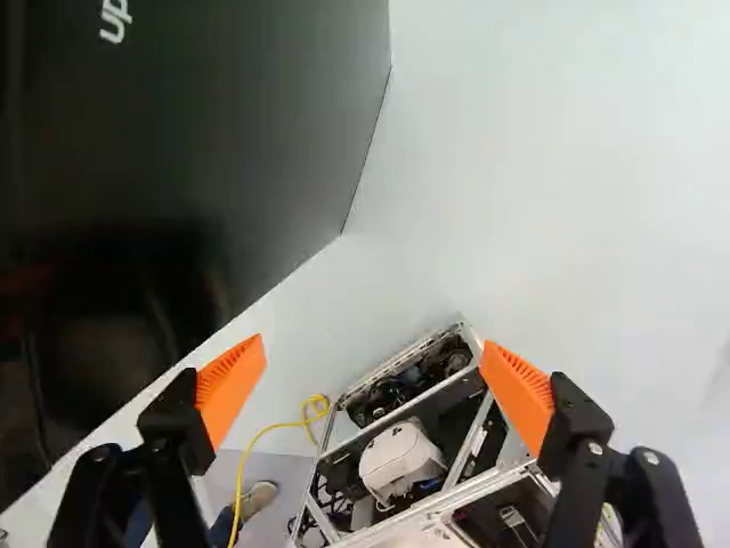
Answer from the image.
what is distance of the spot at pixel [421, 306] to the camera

Approx. 89.6cm.

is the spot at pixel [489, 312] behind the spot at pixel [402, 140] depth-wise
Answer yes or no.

Yes.

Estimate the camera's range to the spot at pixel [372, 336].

Approx. 94.1cm.

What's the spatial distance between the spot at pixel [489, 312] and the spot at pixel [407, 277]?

Approx. 29.0cm.

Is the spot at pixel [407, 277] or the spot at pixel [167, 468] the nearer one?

The spot at pixel [167, 468].

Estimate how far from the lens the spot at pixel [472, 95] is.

Approx. 70.4cm.

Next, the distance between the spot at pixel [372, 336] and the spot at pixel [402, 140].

Approx. 60.8cm.

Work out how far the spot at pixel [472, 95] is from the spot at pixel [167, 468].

Approx. 88.9cm.

